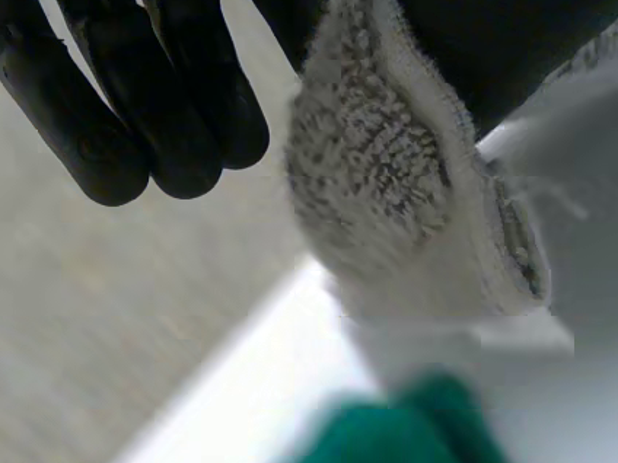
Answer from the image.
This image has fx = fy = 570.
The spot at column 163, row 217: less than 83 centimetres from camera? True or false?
true
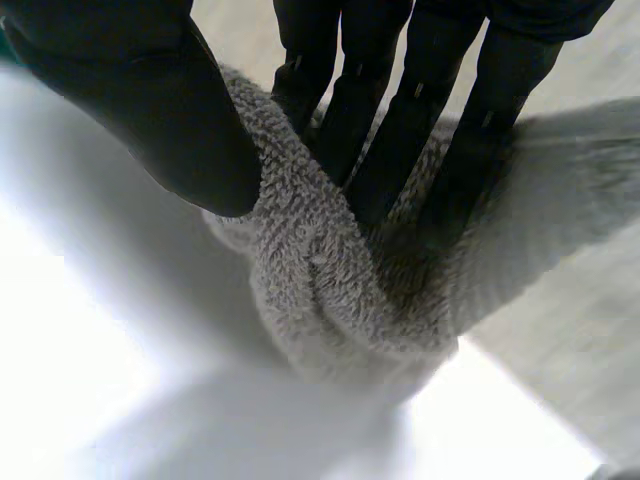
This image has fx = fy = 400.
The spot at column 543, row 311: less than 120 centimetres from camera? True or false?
true
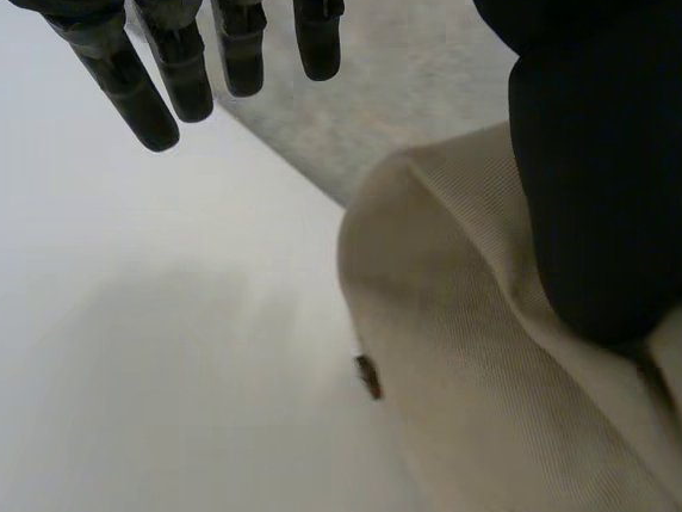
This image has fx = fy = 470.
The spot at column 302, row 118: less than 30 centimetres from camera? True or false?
false
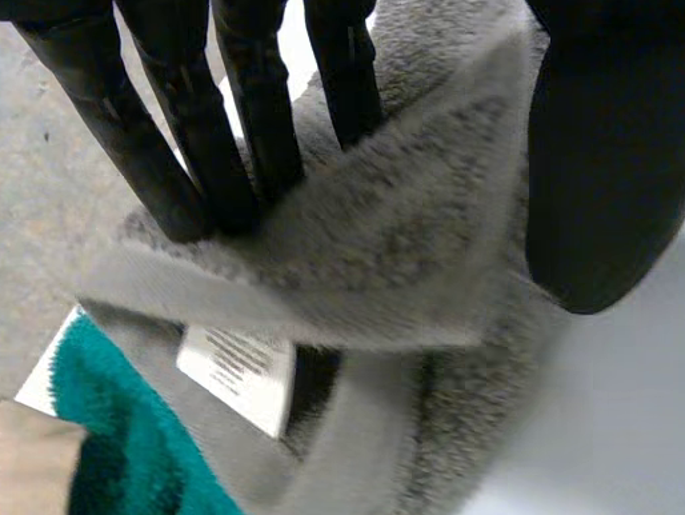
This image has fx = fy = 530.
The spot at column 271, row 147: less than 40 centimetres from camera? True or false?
true
